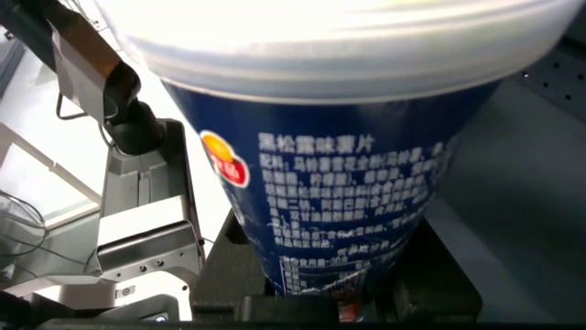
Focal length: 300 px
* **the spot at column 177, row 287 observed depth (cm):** 40.2
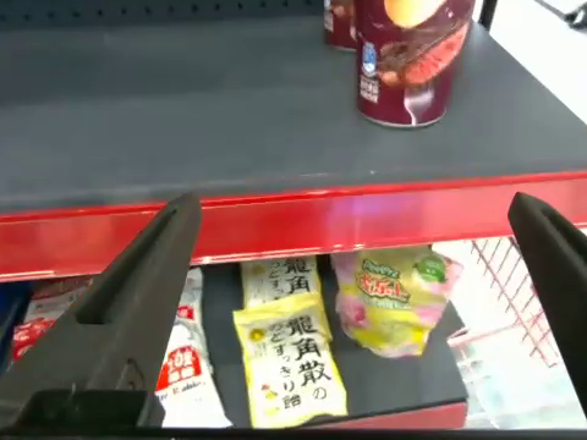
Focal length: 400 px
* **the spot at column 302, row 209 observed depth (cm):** 24.1
